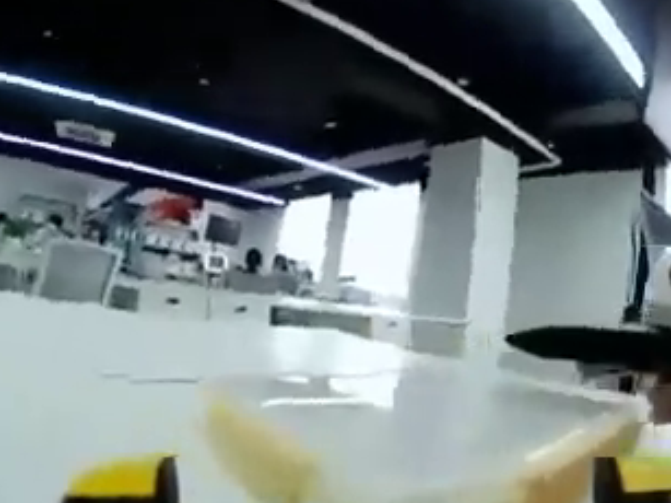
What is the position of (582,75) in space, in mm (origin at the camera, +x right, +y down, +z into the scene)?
(2023, -1475, 3232)

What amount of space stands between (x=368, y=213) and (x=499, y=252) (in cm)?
191.2

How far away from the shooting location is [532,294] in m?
5.027

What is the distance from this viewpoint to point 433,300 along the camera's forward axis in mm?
4719

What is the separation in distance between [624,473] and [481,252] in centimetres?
465.9

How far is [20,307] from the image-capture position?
70.0 centimetres

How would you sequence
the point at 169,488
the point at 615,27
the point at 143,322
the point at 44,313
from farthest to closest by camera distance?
1. the point at 615,27
2. the point at 143,322
3. the point at 44,313
4. the point at 169,488

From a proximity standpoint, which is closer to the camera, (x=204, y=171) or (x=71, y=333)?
(x=71, y=333)

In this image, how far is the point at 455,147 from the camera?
4883 mm

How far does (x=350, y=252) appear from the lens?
19.807 feet

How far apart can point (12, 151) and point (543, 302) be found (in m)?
7.154

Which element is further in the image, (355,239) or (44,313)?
(355,239)

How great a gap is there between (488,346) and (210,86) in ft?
12.619

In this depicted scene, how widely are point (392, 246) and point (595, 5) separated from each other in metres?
3.945

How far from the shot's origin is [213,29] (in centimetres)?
326.9

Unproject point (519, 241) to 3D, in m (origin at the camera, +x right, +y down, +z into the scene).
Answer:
(2.224, -0.118, 5.294)

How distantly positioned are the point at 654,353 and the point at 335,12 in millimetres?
3206

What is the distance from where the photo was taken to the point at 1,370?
34.0 centimetres

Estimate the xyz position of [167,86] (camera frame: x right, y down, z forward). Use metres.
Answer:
(-1.725, -1.637, 4.221)

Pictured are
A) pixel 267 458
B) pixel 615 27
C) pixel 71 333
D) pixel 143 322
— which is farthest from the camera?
pixel 615 27

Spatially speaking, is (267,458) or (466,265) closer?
(267,458)

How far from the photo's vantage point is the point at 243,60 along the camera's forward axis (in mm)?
3714

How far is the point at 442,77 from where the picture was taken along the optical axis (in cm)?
347.8
